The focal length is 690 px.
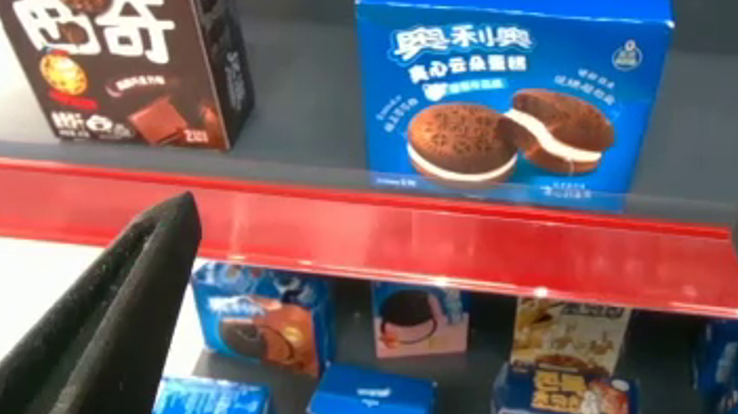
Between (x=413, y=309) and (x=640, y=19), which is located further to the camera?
(x=413, y=309)

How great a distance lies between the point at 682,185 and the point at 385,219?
0.133 metres

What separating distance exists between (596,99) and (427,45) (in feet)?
0.219

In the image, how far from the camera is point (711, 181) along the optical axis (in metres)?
0.298

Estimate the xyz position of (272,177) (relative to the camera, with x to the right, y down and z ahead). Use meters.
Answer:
(-0.044, -0.014, 0.327)

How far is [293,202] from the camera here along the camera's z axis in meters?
0.321

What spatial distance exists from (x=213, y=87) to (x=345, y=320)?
17.60 inches

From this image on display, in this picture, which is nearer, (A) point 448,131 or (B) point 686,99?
(A) point 448,131

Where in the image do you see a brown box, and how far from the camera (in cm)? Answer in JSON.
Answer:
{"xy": [99, 7], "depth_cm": 30.6}

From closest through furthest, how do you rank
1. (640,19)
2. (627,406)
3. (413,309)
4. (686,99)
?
(640,19), (686,99), (627,406), (413,309)

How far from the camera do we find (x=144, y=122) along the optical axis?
1.116 feet

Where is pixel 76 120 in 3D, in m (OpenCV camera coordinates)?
(-0.142, -0.042, 0.348)

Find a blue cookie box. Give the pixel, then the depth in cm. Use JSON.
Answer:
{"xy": [507, 70], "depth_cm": 26.0}

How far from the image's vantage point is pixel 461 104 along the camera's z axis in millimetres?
275

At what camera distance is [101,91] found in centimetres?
33.4

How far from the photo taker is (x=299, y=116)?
14.04 inches

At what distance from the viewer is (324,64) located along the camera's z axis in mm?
390

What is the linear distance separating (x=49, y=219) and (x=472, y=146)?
8.72 inches

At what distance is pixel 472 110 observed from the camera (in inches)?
10.82
